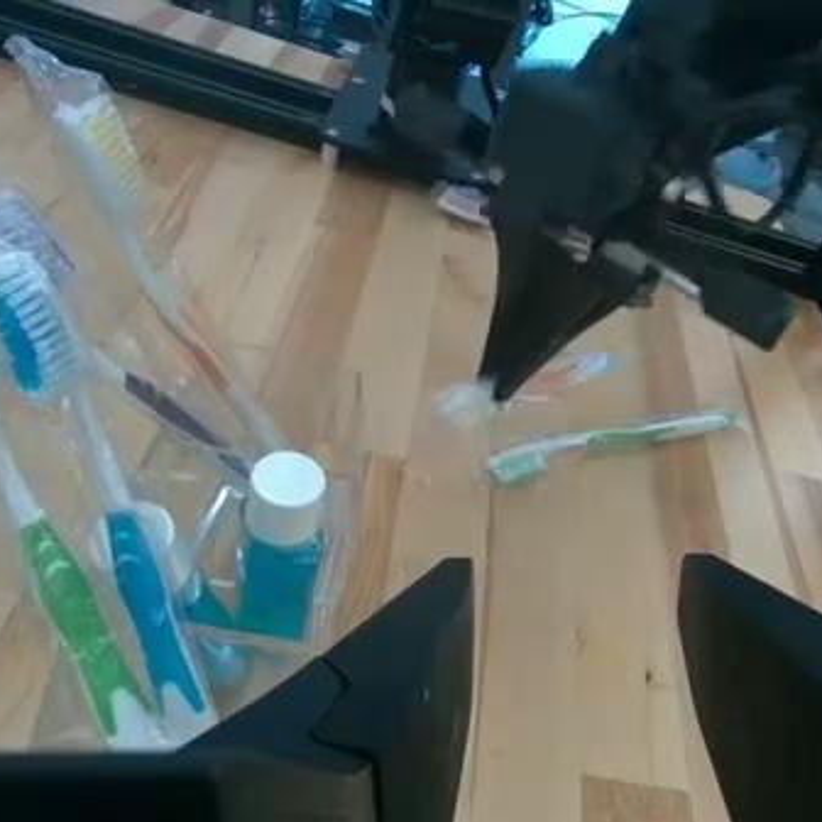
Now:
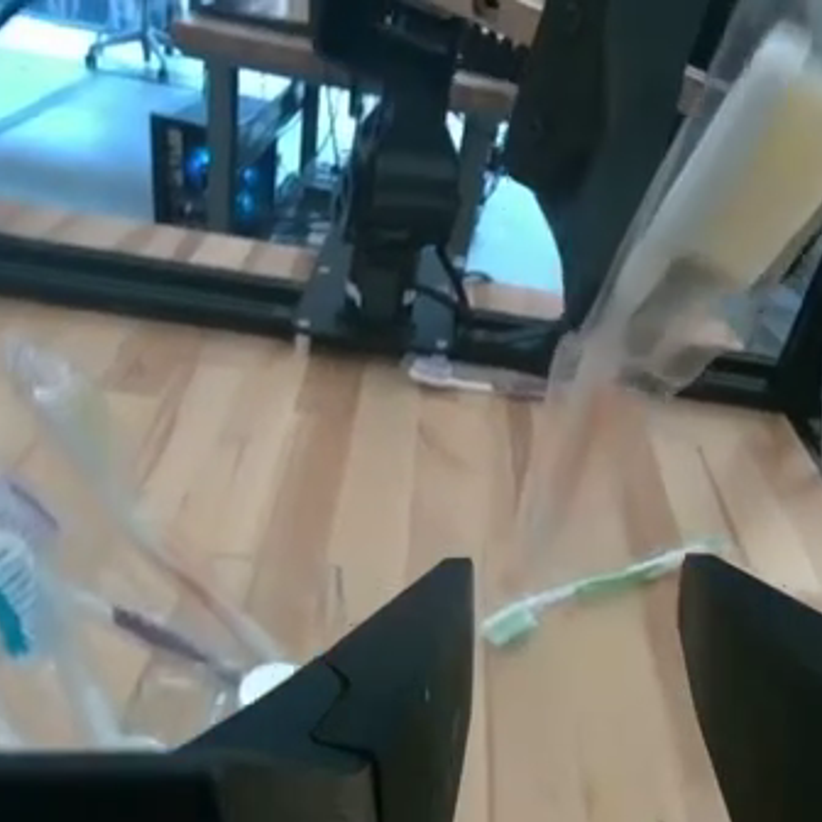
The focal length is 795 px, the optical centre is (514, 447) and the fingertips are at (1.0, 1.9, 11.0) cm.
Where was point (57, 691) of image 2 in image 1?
[69, 432]
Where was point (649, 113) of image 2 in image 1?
out of view
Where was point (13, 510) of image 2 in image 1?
[29, 233]
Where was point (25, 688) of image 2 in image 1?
[36, 423]
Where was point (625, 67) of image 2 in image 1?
out of view
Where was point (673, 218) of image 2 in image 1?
out of view
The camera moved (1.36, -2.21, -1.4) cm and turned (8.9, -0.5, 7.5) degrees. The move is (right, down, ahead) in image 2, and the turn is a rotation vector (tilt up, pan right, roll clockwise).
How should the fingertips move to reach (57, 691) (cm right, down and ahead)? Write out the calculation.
Match in image 1: (69, 432)
Lens distortion: small
Without the rotation = (69, 432) rotated by (-8.9, 0.5, -7.5) degrees = (82, 614)
Shift in y = 614 - 691 = -77 px
Pixels from centre = 614 - 447 = 167 px
Depth = (focal length * move down - pixels from centre * move ahead) / shift = (795 * (-2.21) - 167 * (-1.4)) / (-77) = (-1756.95 - (-233.8)) / (-77) = -1523.15 / (-77) = 19.8 cm
Right of the camera: about -11.5 cm
Down from the camera: about 6.2 cm
From the fingertips = (right, down, depth) - fingertips = (-11.5, 6.2, 19.8) - (1.0, 1.9, 11.0) = (-12.5, 4.3, 8.8) cm
Between the fingers? no
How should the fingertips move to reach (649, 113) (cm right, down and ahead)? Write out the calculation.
Match in image 1: out of view, so can't triangulate
Estimated depth: about 14.7 cm
Right of the camera = (x - centre x) * depth / focal length = (649 - 514) * 14.7 / 795 = 2.5 cm
Down from the camera = (y - centre y) * depth / focal length = (113 - 447) * 14.7 / 795 = -6.2 cm
From the fingertips = (right, down, depth) - fingertips = (2.5, -6.2, 14.7) - (1.0, 1.9, 11.0) = (1.5, -8.1, 3.7) cm
Between the fingers? no
